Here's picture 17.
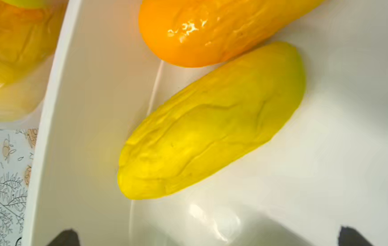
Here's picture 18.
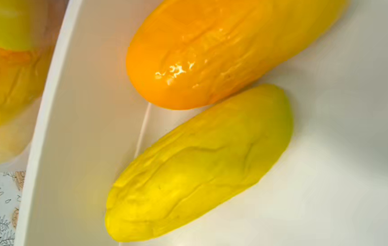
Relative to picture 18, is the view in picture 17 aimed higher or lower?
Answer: lower
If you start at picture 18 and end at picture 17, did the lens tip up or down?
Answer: down
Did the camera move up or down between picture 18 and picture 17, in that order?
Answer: down
